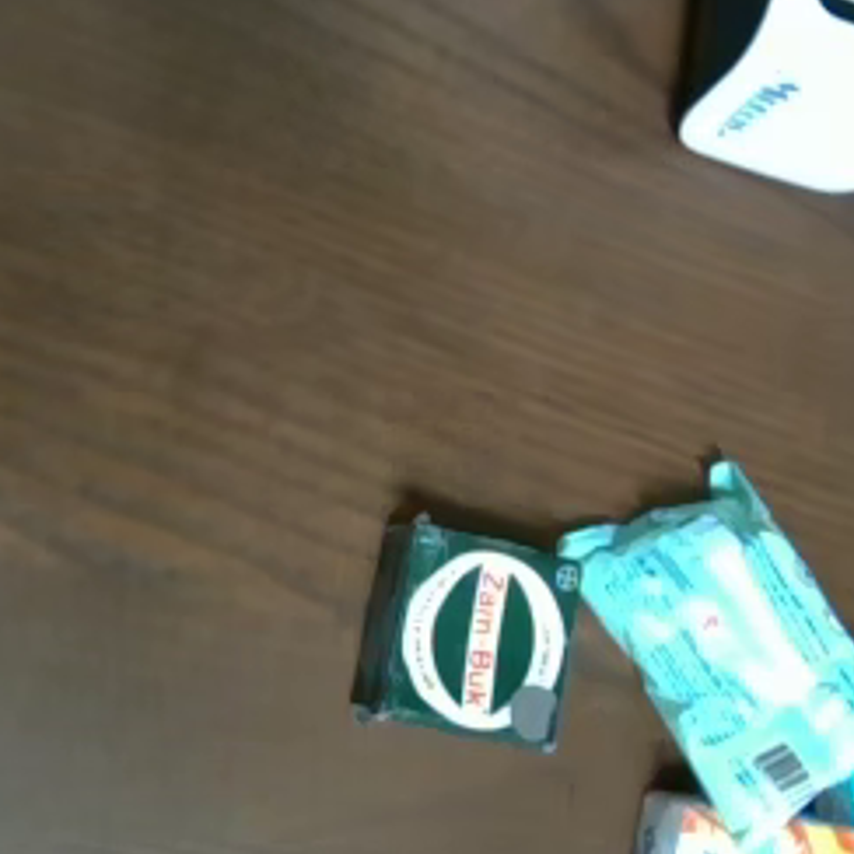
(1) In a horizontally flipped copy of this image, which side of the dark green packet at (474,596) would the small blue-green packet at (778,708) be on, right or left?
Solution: Left.
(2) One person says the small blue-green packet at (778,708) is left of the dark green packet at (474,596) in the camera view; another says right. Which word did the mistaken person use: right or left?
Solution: Left.
